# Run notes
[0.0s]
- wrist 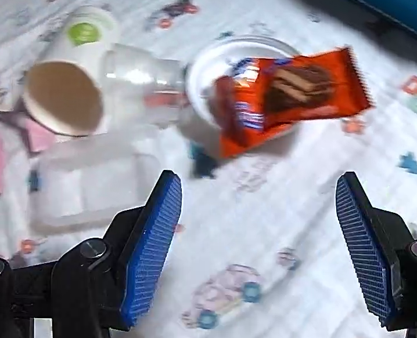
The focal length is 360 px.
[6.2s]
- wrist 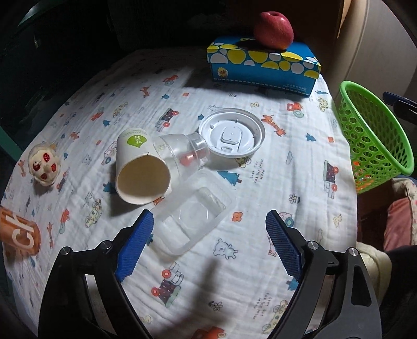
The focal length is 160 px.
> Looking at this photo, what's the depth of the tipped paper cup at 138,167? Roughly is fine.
153mm
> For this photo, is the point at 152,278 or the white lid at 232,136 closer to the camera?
the point at 152,278
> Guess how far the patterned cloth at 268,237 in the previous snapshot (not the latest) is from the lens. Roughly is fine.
226mm
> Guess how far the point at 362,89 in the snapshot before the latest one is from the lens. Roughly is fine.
197mm
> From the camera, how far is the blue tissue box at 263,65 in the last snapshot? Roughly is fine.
241mm
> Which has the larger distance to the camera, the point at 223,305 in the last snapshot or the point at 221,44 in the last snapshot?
the point at 221,44 in the last snapshot
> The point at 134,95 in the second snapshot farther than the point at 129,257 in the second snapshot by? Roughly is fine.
251mm
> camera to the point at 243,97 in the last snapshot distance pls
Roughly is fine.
281mm
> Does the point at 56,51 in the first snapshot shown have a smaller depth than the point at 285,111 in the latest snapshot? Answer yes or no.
yes
